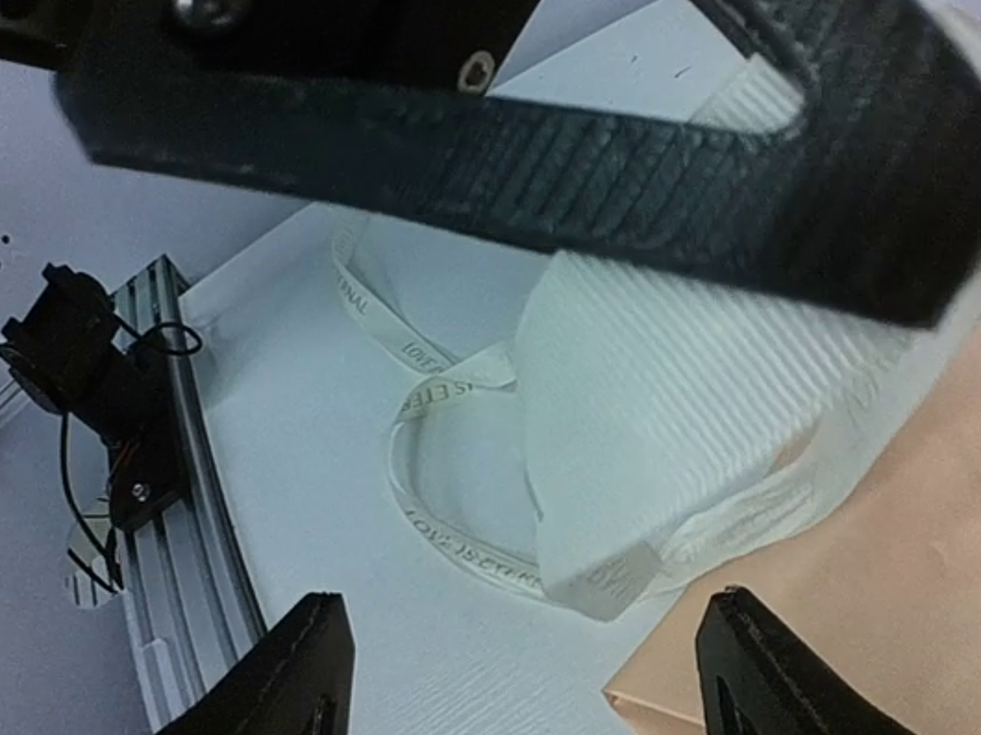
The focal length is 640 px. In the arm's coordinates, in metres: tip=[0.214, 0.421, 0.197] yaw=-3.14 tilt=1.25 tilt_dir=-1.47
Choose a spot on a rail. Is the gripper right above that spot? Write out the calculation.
Rail: pixel (206, 498)
Where the gripper would land: (658, 728)
Gap right in the picture ~ -0.285 m
Gap up in the picture ~ 0.144 m
Picture right, in the arm's axes = (cos(yaw), sin(yaw)) = (cos(-3.14), sin(-3.14)) = (-1.000, -0.002)
Picture up, in the arm's axes = (-sin(yaw), cos(yaw)) = (0.002, -1.000)
Move = gap right * picture right + gap up * picture up = -0.285 * (-1.000, -0.002) + 0.144 * (0.002, -1.000) = (0.285, -0.143) m
Goal = tip + move = (0.214, 0.421) + (0.285, -0.143) = (0.499, 0.278) m
Length of the move = sqrt(0.285**2 + (-0.143)**2) = 0.319 m
Lined up (within 0.02 m)? 0.319 >= 0.02, so no
